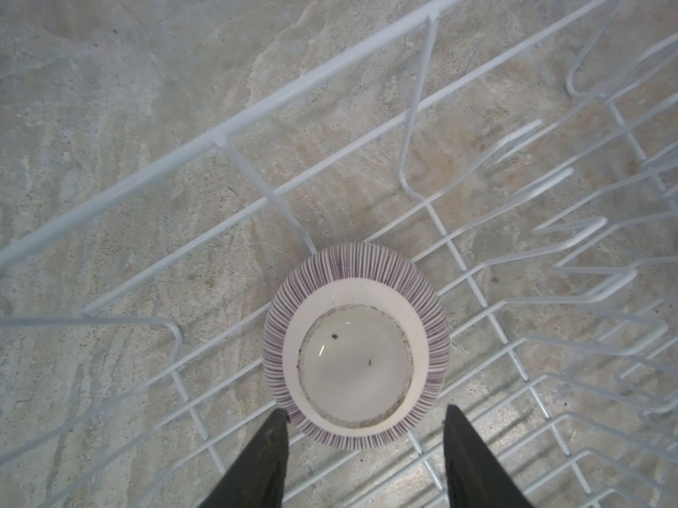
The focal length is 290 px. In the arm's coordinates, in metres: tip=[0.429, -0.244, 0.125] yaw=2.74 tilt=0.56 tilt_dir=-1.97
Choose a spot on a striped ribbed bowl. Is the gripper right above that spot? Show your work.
Striped ribbed bowl: at (357, 307)
Spot straight below the gripper: (359, 396)
Gap right in the picture ≈ -0.001 m
Gap up in the picture ≈ 0.035 m
Picture right, in the arm's axes = (cos(yaw), sin(yaw)) = (cos(2.74), sin(2.74)) = (-0.920, 0.391)
Picture up, in the arm's axes = (-sin(yaw), cos(yaw)) = (-0.391, -0.920)
Move = gap right * picture right + gap up * picture up = -0.001 * (-0.920, 0.391) + 0.035 * (-0.391, -0.920) = (-0.013, -0.033) m
Goal = tip + move = (0.429, -0.244) + (-0.013, -0.033) = (0.416, -0.277) m
Length of the move = sqrt((-0.013)^2 + (-0.033)^2) = 0.035 m
Lined up (within 0.02 m)? 0.035 >= 0.02, so no
